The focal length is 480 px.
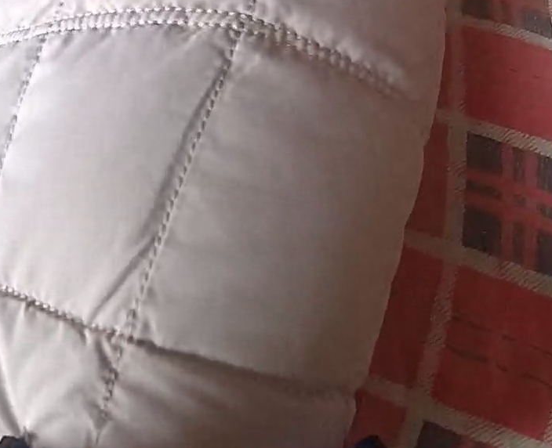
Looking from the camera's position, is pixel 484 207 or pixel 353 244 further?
pixel 484 207

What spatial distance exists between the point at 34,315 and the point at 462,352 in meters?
0.126

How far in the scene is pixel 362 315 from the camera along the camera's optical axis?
0.106 meters

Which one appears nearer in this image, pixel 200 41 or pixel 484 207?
pixel 200 41

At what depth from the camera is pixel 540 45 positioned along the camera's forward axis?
0.155 meters

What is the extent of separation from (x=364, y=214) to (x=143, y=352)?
2.18 inches

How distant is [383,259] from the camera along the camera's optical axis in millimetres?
109

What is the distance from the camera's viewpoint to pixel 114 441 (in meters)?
0.092

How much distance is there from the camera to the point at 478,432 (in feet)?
0.420

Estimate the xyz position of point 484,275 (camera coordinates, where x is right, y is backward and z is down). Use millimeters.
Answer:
(67, -142, 13)

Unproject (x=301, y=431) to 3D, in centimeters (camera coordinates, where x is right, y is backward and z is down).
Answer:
(0.6, -9.8, 4.5)

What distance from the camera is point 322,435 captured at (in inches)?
4.00

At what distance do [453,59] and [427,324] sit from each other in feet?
0.327

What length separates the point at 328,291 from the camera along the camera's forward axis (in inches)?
3.92

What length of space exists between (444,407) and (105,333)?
10.3 cm

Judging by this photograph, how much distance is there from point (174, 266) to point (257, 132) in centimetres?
3.3

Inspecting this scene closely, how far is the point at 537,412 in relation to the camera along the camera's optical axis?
124 millimetres

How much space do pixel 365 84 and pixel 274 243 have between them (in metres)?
0.042

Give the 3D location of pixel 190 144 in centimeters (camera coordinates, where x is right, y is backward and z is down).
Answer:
(-1.8, -10.2, -1.7)

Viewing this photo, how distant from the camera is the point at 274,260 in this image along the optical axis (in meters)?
0.097

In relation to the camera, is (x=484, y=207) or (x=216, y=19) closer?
(x=216, y=19)
